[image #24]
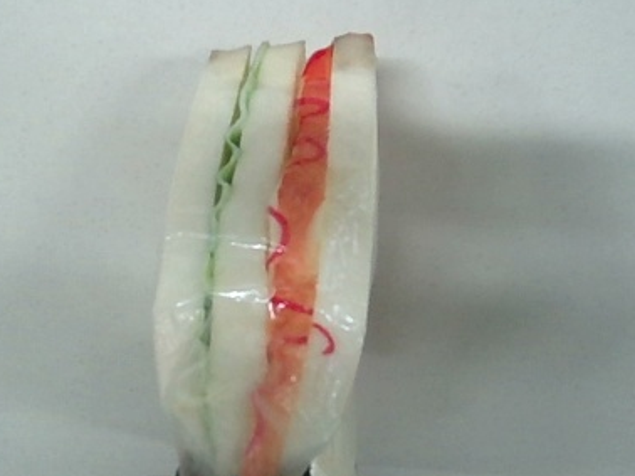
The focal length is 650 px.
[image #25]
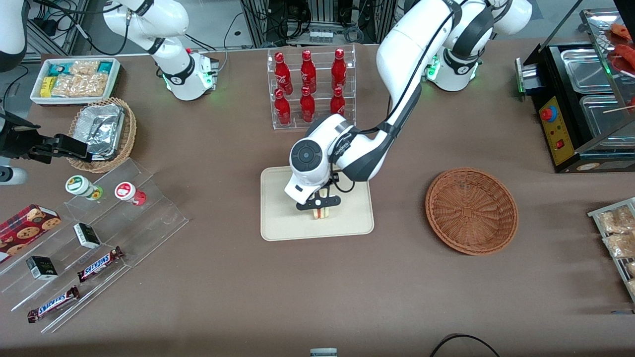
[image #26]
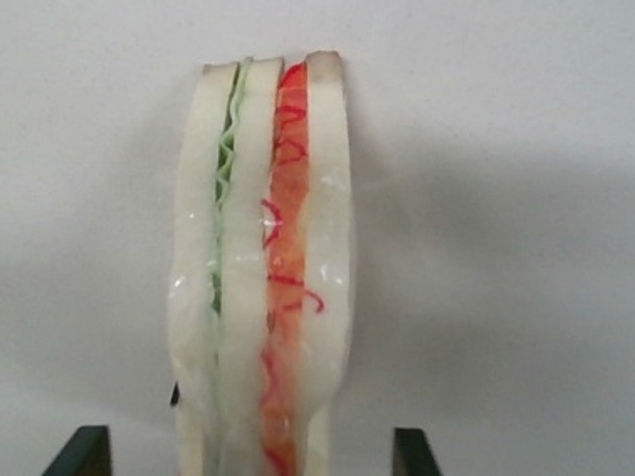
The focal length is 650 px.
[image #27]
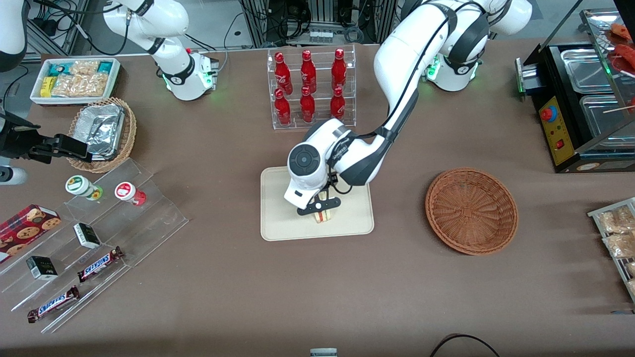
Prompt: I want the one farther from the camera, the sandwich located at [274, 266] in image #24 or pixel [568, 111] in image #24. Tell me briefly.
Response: Pixel [568, 111] in image #24 lies farther out.

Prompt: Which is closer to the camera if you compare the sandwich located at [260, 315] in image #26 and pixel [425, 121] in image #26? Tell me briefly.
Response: It looks like the sandwich located at [260, 315] in image #26 is nearer.

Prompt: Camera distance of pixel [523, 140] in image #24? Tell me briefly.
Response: Its depth is about 21.8 cm.

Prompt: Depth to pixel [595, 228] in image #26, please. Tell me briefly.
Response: Estimated at 22.9 cm.

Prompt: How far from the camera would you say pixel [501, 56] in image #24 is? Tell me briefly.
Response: It's roughly 21.0 cm from the lens.

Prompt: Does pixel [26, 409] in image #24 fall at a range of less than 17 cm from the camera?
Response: No.

